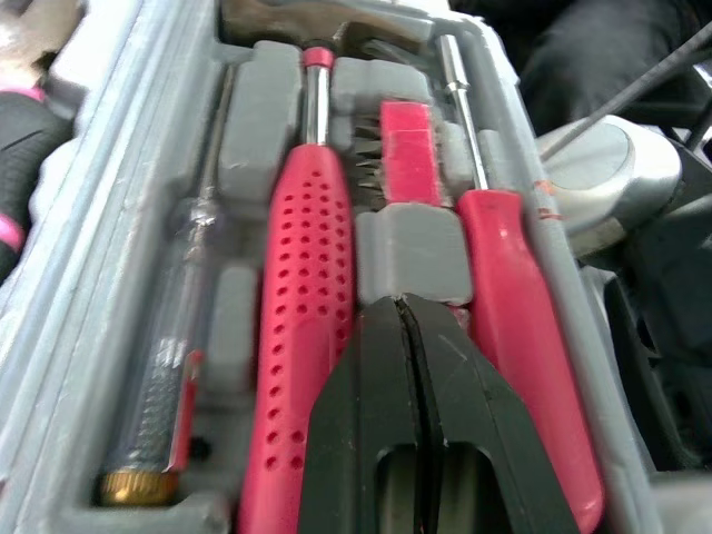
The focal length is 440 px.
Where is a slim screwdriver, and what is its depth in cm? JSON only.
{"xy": [147, 458], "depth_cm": 7.9}
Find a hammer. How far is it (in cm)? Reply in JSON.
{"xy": [303, 25], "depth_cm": 16.4}
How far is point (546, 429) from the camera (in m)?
0.088
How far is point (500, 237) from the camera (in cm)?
11.7
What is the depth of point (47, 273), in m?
0.090
